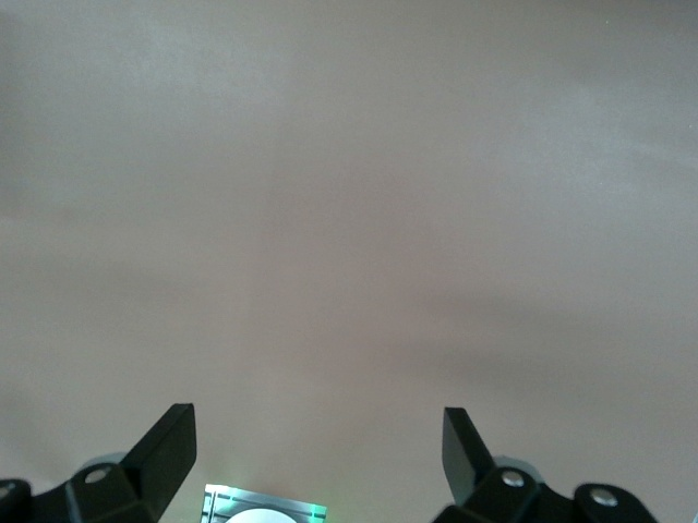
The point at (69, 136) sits 54.4 centimetres from the camera.
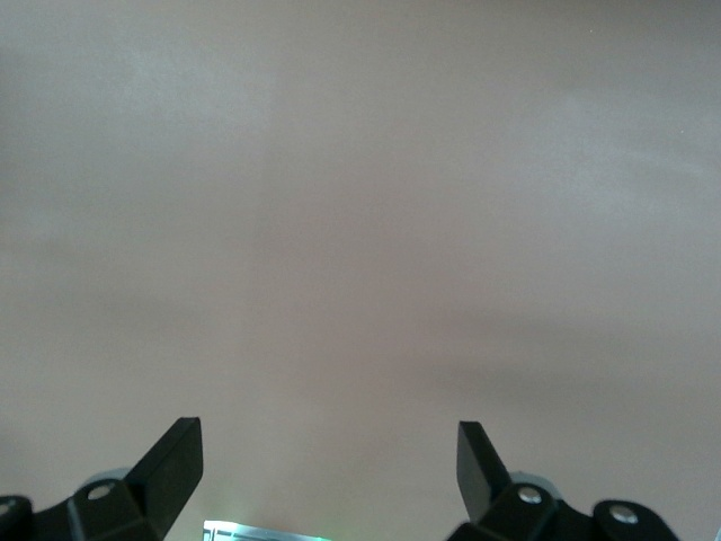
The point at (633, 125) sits 53.6 centimetres from the camera.
